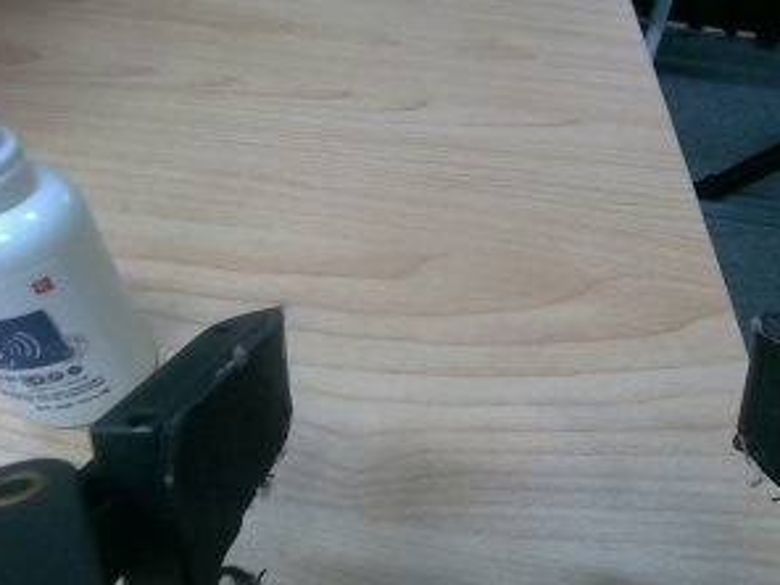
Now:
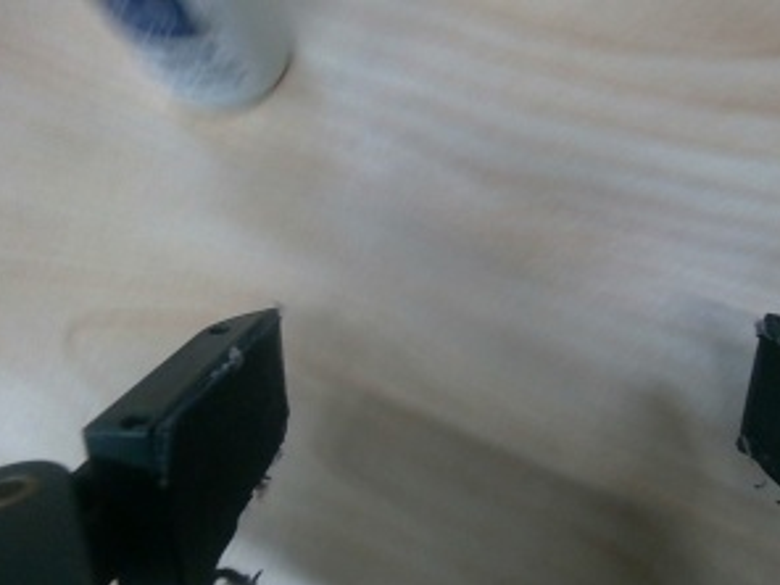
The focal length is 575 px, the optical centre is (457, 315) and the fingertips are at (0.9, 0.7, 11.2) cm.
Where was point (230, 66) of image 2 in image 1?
[93, 385]
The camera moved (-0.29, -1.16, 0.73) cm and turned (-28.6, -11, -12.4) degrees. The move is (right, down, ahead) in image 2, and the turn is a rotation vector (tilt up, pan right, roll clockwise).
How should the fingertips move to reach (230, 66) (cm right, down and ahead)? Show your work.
Same point in image 1: (93, 385)
Lens distortion: small
Without the rotation = (93, 385) rotated by (28.6, 11, 12.4) degrees = (232, 24)
Disparity in y = 24 − 66 = -42 px
Pixels from centre = 24 − 315 = -291 px
Depth = (focal length × move down − pixels from centre × move ahead) ÷ disparity = (575 × (-1.16) − (-291) × 0.73) ÷ (-42) = (-667 − (-212.43)) ÷ (-42) = -454.57 ÷ (-42) = 10.8 cm
Right of the camera = (x − centre x) × depth ÷ focal length = (230 − 457) × 10.8 ÷ 575 = -4.3 cm
Down from the camera = (y − centre y) × depth ÷ focal length = (66 − 315) × 10.8 ÷ 575 = -4.7 cm
From the fingertips = (right, down, depth) − fingertips = (-4.3, -4.7, 10.8) − (0.9, 0.7, 11.2) = (-5.2, -5.4, -0.4) cm
Would closing now pinch that exact spot? no
